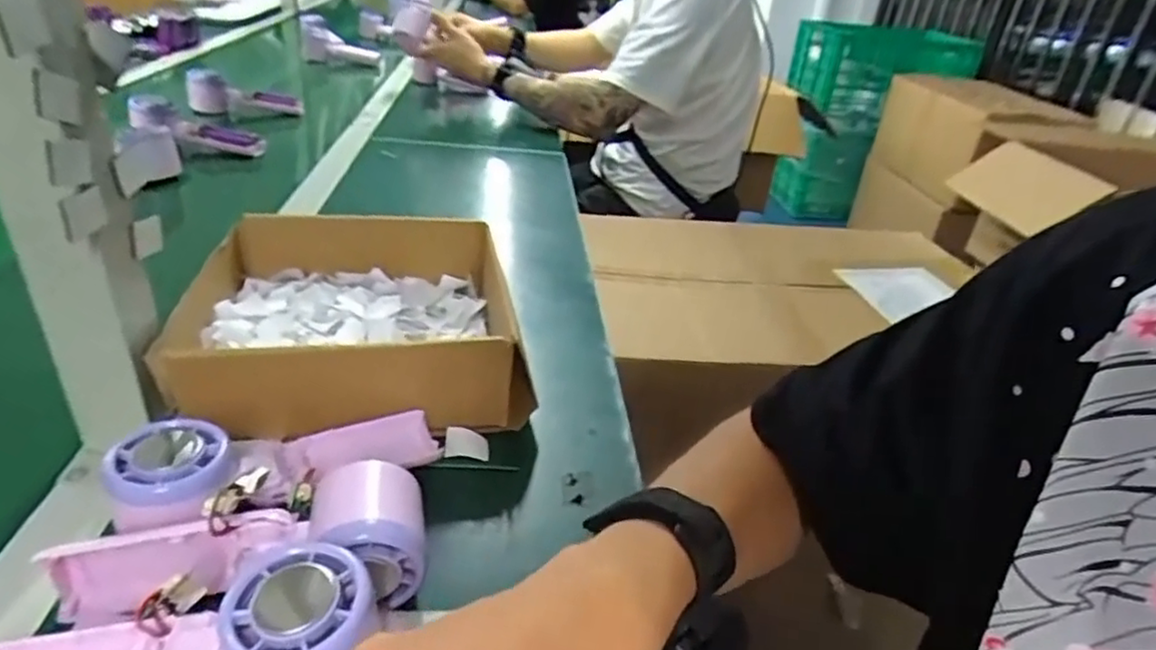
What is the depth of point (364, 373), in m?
0.46
